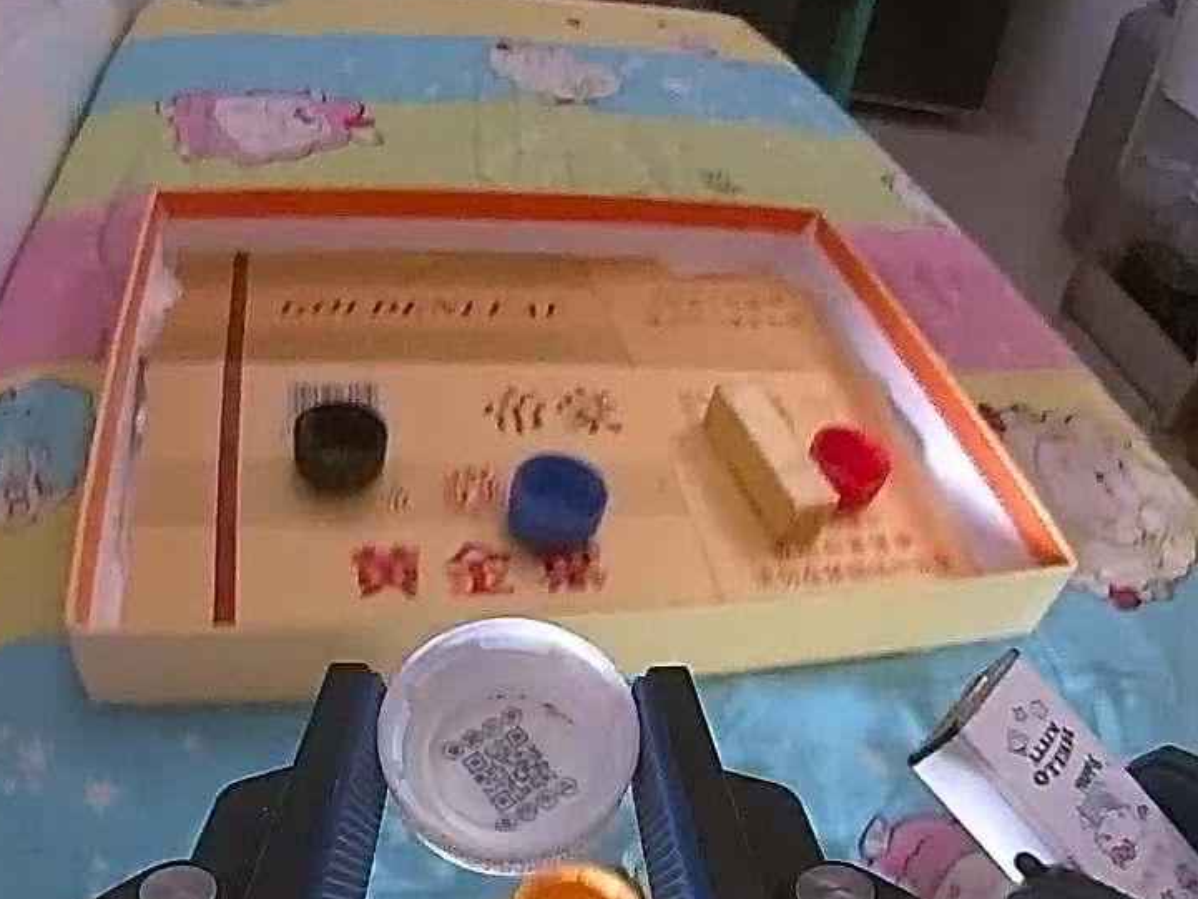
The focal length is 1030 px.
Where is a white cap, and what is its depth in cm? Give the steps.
Position in the image: (502, 727)
Endpoints: (489, 620), (530, 869)
Apparent size = √((530 − 489)² + (869 − 620)²) = 252 px
Real size ≈ 3.1 cm
Depth = focal length × real size ÷ apparent size = 1030 × 3.1 ÷ 252 = 12.7 cm
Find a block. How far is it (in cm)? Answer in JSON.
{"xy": [743, 419], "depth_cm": 35.0}
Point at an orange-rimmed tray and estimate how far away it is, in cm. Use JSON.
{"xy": [502, 329], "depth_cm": 40.2}
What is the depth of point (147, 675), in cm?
24.5
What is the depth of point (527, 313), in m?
0.415
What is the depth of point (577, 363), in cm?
39.1
